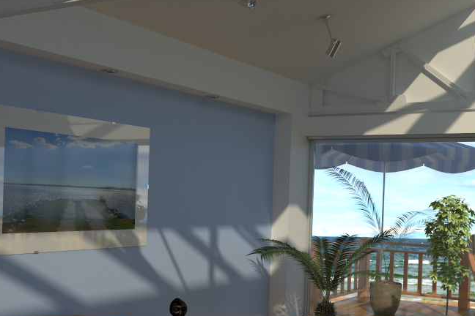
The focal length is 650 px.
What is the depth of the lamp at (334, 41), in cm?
551.5
